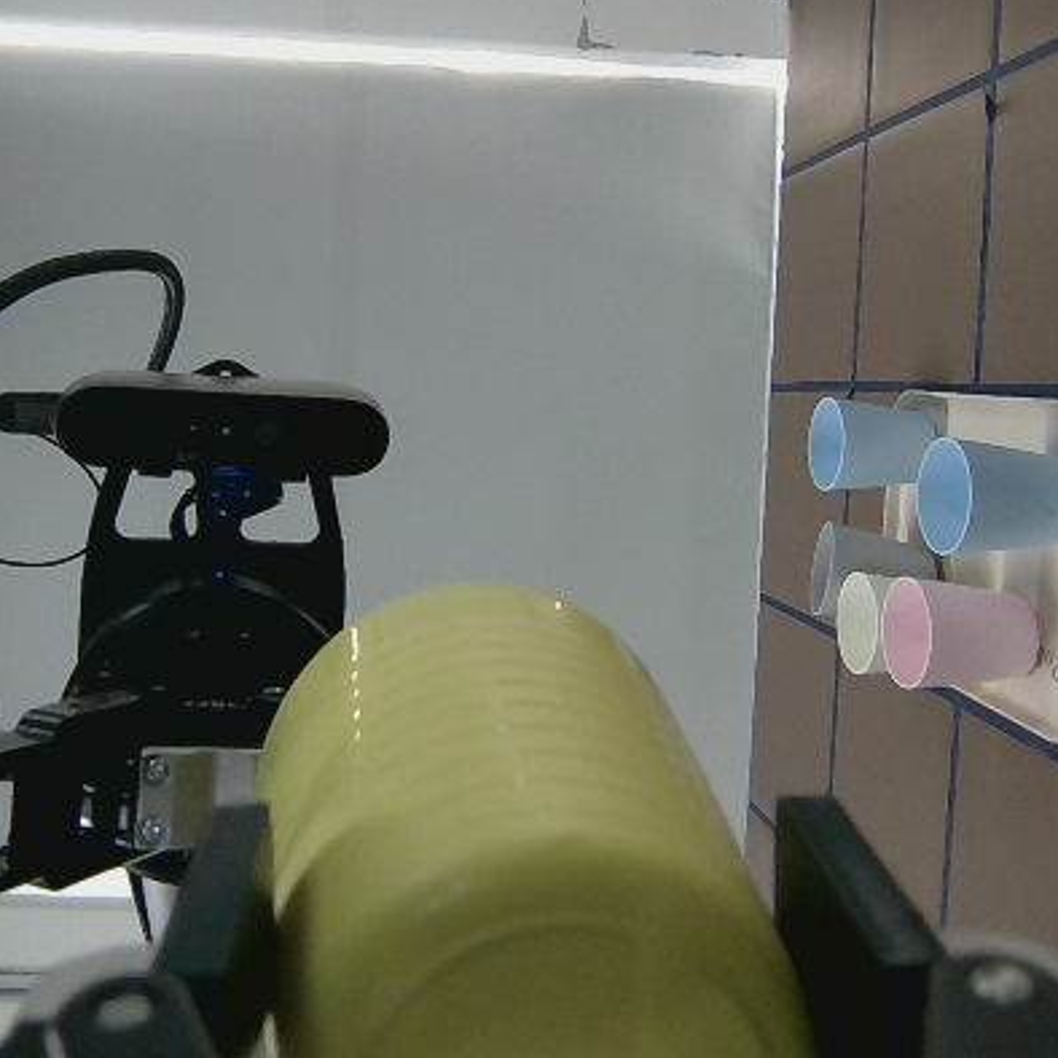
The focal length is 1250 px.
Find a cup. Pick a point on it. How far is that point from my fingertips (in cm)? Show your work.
Where the fingertips would meet: at (524, 863), depth ≈ 16.0 cm
Cup: at (949, 635), depth ≈ 82.6 cm
Ahead = object depth − fingertip depth = 82.6 − 16.0 = 66.6 cm
Right of the fingertips ≈ 33.0 cm
Down from the fingertips ≈ 8.9 cm
Distance = √(ahead² + right² + down²) = √(66.6² + 33.0² + 8.9²) = 74.9 cm
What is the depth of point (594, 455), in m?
2.44
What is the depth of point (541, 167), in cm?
238.3
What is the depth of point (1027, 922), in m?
0.85
